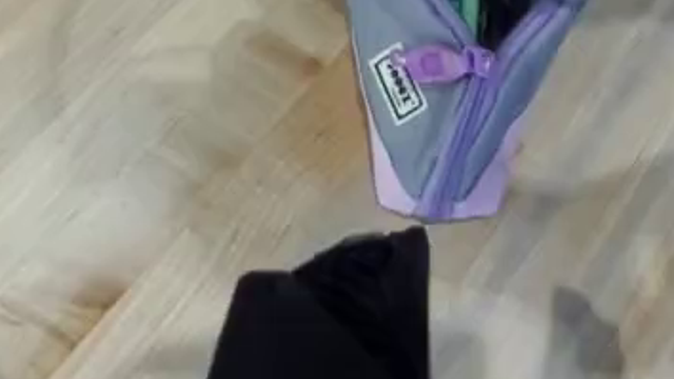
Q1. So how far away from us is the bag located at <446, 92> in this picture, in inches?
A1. Approximately 12.8 inches

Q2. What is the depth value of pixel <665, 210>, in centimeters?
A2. Approximately 39.9 centimeters

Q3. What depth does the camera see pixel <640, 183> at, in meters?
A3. Approximately 0.403 meters

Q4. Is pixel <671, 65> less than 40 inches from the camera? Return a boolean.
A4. True

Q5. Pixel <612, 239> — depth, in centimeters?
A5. Approximately 39.2 centimeters

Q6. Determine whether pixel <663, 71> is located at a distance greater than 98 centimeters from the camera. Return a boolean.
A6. False

